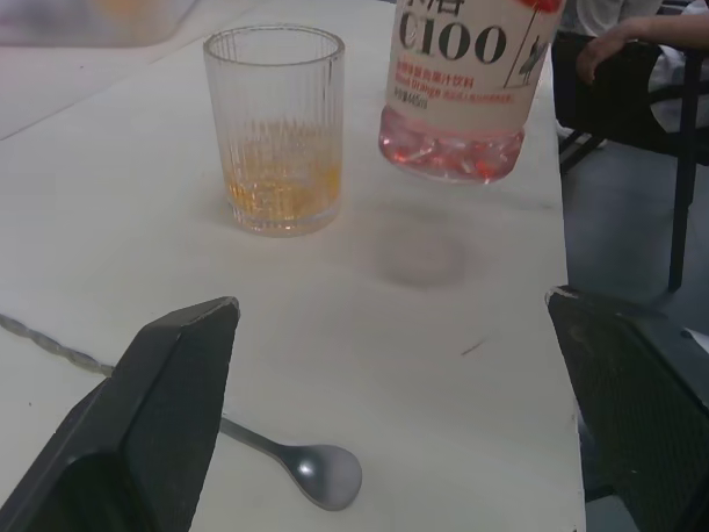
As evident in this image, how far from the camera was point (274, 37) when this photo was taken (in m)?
0.254

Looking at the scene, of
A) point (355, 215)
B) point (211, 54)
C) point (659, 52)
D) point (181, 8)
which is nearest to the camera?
point (211, 54)

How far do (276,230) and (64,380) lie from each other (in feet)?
0.401

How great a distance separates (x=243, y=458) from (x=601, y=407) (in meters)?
0.130

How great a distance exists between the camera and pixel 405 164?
0.206m

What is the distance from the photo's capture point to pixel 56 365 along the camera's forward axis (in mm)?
197

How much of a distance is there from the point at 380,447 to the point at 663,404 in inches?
4.83

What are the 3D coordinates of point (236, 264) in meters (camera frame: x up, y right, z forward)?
(0.001, -0.065, 0.253)

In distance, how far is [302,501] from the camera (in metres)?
0.158

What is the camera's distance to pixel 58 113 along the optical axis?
388mm

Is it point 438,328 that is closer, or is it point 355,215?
point 438,328

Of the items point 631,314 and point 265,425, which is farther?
point 265,425

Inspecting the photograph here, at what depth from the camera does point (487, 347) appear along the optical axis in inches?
8.27

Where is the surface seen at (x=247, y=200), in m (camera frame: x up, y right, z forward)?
(0.036, -0.058, 0.252)

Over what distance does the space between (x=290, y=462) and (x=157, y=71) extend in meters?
0.442

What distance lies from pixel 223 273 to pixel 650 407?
213 millimetres

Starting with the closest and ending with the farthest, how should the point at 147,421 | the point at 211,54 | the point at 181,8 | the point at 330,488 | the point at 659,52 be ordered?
the point at 147,421
the point at 330,488
the point at 211,54
the point at 181,8
the point at 659,52

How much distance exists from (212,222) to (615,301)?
9.41 inches

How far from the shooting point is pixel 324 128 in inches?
9.11

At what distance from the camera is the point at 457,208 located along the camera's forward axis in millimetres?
295

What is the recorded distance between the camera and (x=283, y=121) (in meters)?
0.220

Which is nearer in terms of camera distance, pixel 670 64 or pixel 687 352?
pixel 687 352

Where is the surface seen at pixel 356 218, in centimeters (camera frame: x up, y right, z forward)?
(2.9, 0.1, 28.5)
